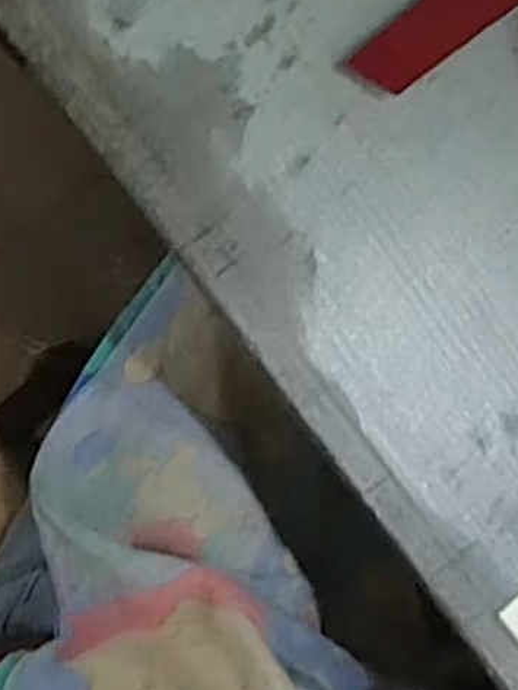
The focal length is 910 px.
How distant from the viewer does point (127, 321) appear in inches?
21.89

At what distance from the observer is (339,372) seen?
36.8cm

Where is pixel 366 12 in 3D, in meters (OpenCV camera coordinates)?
(0.044, -0.136, 0.367)

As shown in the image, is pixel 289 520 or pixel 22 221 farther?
pixel 22 221

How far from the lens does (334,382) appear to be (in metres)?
0.367

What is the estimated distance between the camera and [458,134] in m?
0.371

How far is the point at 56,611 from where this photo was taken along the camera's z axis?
0.480 metres

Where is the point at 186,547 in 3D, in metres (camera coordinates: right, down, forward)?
(-0.039, 0.109, 0.490)

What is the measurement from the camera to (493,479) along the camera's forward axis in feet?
1.224

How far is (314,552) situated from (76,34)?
0.435m

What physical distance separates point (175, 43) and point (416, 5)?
0.330ft

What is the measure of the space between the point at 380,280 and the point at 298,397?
0.191ft

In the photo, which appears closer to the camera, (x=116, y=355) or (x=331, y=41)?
(x=331, y=41)

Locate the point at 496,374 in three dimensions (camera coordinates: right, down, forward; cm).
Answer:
(9.9, 1.2, 37.4)

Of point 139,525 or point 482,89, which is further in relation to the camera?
point 139,525

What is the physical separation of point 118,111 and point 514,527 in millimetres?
233

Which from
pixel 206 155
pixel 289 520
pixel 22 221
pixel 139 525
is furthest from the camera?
pixel 22 221

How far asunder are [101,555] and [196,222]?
0.189 metres

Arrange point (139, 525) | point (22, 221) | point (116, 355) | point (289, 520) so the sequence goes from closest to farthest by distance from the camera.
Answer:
point (139, 525), point (116, 355), point (289, 520), point (22, 221)

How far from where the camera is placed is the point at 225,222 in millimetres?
362

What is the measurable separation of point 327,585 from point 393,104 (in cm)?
40.9

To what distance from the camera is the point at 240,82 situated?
36.2cm

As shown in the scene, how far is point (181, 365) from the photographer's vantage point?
0.513 m
